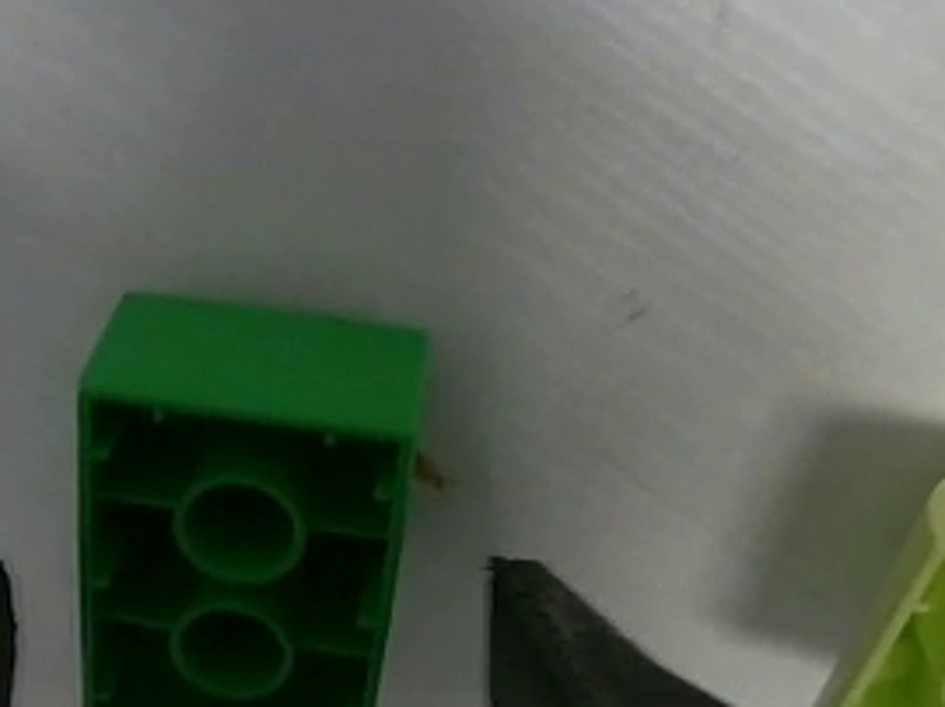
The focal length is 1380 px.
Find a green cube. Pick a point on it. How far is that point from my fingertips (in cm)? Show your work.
Where the fingertips would meet: at (246, 588), depth ≈ 14.9 cm
Green cube: at (246, 435), depth ≈ 13.3 cm
Forward = object depth − fingertip depth = 13.3 − 14.9 = -1.6 cm
Right of the fingertips ≈ 0.1 cm
Down from the fingertips ≈ -1.6 cm
Distance = √(forward² + right² + down²) = √((-1.6)² + 0.1² + (-1.6)²) = 2.3 cm
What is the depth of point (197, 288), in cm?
14.5
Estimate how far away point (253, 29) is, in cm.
13.0
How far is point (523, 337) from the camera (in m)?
0.14
